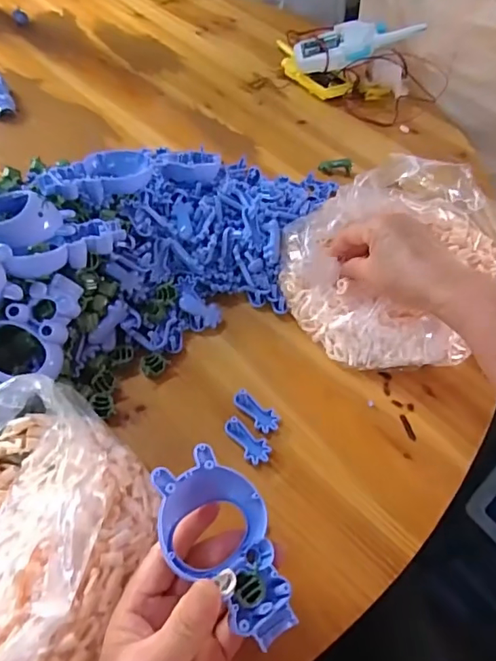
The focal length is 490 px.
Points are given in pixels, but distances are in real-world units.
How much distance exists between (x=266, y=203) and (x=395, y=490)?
0.269 metres

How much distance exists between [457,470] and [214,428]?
0.185m

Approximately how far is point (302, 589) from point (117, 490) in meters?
0.133

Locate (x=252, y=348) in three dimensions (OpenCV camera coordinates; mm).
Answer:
(4, 15, 417)

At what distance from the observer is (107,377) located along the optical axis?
1.242 ft

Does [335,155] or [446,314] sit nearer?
[446,314]

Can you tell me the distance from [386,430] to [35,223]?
0.307m

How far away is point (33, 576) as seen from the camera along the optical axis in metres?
0.278

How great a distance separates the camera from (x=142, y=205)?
42.3 centimetres

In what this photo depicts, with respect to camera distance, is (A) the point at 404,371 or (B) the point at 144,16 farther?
(B) the point at 144,16

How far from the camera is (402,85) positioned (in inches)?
25.66

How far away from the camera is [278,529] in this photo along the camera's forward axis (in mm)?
331

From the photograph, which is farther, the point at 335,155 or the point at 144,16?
the point at 144,16

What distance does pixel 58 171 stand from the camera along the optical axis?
417 millimetres

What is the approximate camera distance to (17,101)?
620mm

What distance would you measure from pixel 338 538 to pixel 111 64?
691 mm

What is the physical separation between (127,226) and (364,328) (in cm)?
21.6

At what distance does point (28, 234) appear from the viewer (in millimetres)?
361

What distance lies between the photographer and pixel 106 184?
1.361 feet

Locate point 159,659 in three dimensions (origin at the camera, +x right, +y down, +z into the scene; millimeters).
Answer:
(-42, 155, 233)

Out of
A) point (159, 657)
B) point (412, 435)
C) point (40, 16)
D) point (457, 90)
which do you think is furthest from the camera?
point (40, 16)

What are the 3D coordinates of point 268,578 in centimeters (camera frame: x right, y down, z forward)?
(1.1, 13.4, 26.5)

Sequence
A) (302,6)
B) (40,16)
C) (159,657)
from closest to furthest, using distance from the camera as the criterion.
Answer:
(159,657) < (40,16) < (302,6)
